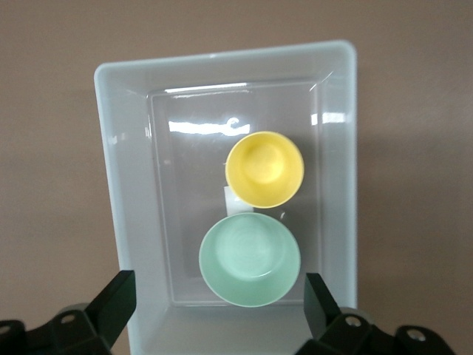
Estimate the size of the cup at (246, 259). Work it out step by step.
Physical size ≈ 12.3 cm
Opposite edges: (199, 259), (300, 259)
Size in pixels = 300 - 199 = 101 px
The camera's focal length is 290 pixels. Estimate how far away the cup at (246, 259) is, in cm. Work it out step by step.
Depth = focal length * physical size / size in pixels = 290 * 12.3 / 101 = 35.3 cm
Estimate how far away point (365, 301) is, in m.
0.385
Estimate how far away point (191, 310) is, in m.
0.396
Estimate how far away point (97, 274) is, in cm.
41.2
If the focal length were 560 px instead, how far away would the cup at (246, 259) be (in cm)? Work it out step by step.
Depth = focal length * physical size / size in pixels = 560 * 12.3 / 101 = 68.2 cm
